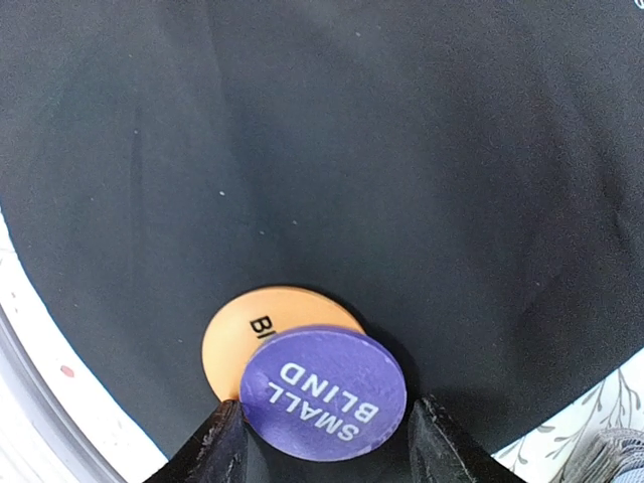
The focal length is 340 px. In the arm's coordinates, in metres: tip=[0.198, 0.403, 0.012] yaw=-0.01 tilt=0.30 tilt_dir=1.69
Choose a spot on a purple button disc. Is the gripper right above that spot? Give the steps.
Purple button disc: at (323, 392)
Spot straight below the gripper: (328, 415)
Gap right in the image: about 0.000 m
Gap up in the image: about 0.015 m
Image right, in the arm's axes = (cos(yaw), sin(yaw)) = (cos(-0.01), sin(-0.01)) = (1.000, -0.010)
Image up, in the arm's axes = (-sin(yaw), cos(yaw)) = (0.010, 1.000)
Move = gap right * image right + gap up * image up = 0.000 * (1.000, -0.010) + 0.015 * (0.010, 1.000) = (0.000, 0.015) m
Goal = tip + move = (0.198, 0.403) + (0.000, 0.015) = (0.198, 0.418) m
Length of the move = sqrt(0.000^2 + 0.015^2) = 0.015 m
Lined up (within 0.02 m)? 0.015 < 0.02, so yes
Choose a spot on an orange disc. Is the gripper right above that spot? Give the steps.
Orange disc: at (263, 312)
Spot straight below the gripper: (328, 415)
Gap right in the image: about -0.015 m
Gap up in the image: about 0.035 m
Image right, in the arm's axes = (cos(yaw), sin(yaw)) = (cos(-0.01), sin(-0.01)) = (1.000, -0.010)
Image up, in the arm's axes = (-sin(yaw), cos(yaw)) = (0.010, 1.000)
Move = gap right * image right + gap up * image up = -0.015 * (1.000, -0.010) + 0.035 * (0.010, 1.000) = (-0.015, 0.035) m
Goal = tip + move = (0.198, 0.403) + (-0.015, 0.035) = (0.183, 0.438) m
Length of the move = sqrt((-0.015)^2 + 0.035^2) = 0.038 m
Lined up (within 0.02 m)? 0.038 >= 0.02, so no
